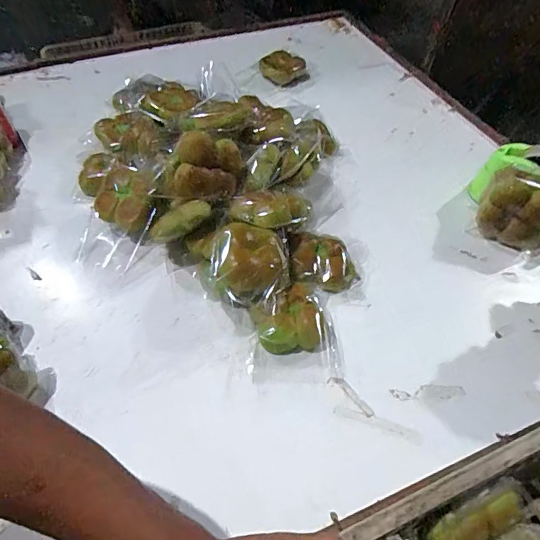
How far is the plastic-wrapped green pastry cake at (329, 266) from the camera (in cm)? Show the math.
Edge pixels: (291, 275), (359, 275)
Real span ≈ 11.0 cm
Span in the image = 359 − 291 = 68 px
Focal length ≈ 430 px
Depth = focal length × real span / span in the image = 430 × 11.0 / 68 = 69.6 cm
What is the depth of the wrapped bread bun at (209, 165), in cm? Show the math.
Edge pixels: (170, 172), (243, 172)
Real span ≈ 11.4 cm
Span in the image = 243 − 170 = 73 px
Depth = focal length × real span / span in the image = 430 × 11.4 / 73 = 67.2 cm
